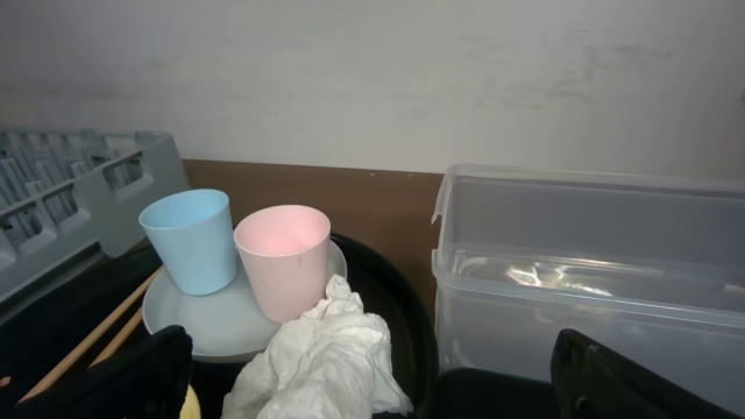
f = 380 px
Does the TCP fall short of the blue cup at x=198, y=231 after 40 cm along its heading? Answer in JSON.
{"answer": false}

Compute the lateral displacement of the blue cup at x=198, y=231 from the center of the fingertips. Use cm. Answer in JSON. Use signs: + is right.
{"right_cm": -14.7}

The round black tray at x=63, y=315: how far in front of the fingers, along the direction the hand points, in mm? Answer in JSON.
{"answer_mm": 202}

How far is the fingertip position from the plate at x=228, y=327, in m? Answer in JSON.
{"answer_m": 0.275}

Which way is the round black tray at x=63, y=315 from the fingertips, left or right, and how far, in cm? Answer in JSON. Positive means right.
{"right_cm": -28.7}

